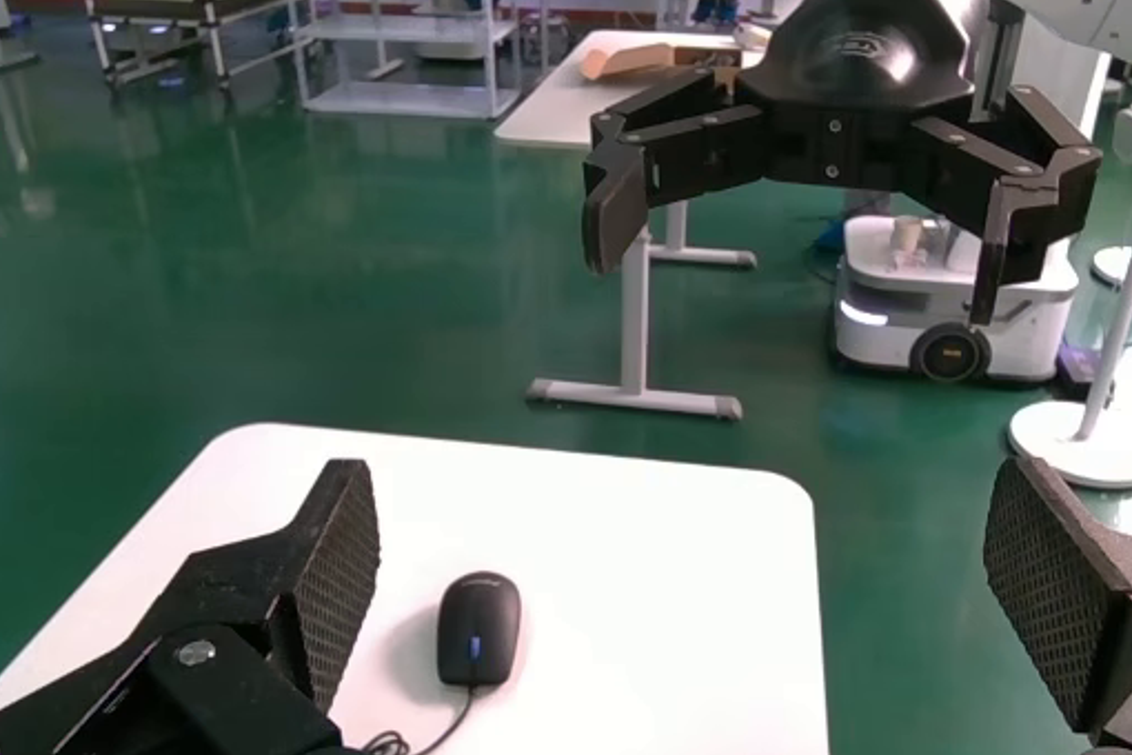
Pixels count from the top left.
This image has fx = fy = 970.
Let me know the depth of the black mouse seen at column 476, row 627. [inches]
26.7
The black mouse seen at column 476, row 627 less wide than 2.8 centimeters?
No
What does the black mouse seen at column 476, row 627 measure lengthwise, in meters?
0.080
